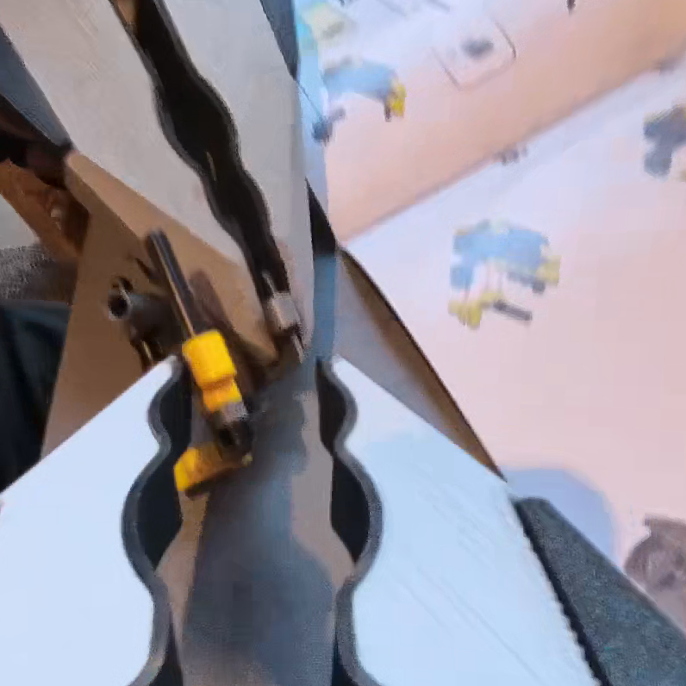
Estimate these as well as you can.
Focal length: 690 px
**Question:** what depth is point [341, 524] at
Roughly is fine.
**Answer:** 4 inches

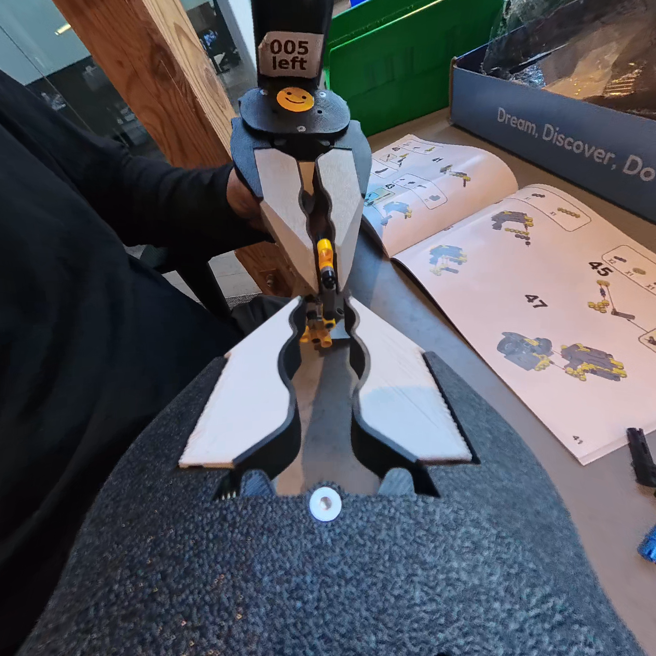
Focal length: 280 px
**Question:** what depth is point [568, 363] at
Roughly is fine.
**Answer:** 6 inches

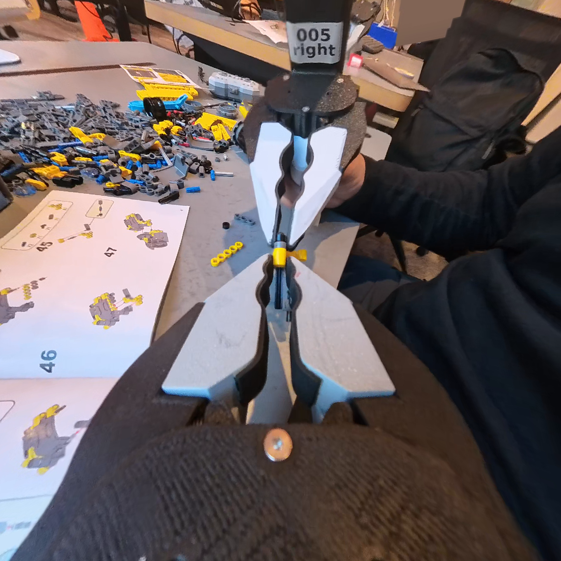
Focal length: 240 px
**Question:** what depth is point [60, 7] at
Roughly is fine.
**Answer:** 114 inches

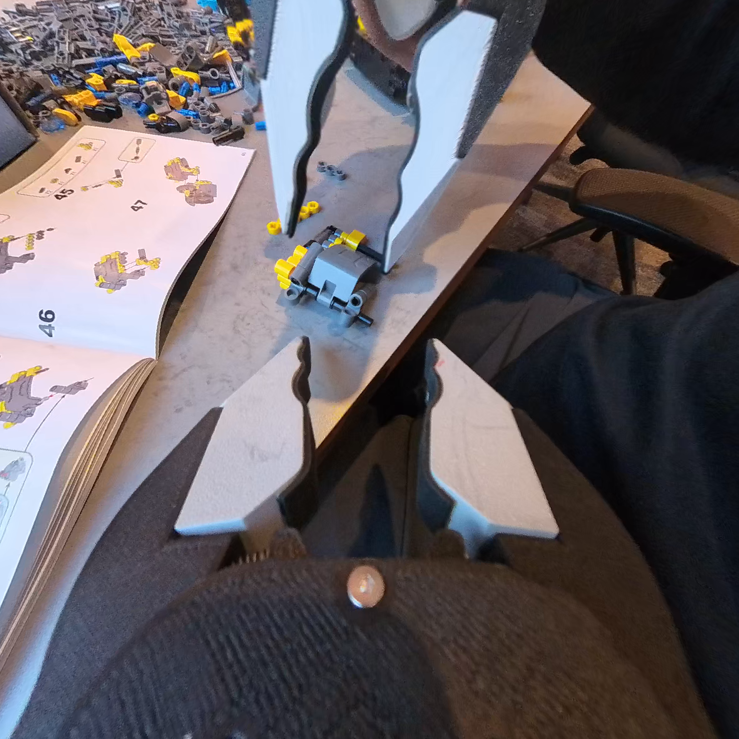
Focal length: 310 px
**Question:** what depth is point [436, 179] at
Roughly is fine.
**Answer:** 5 inches

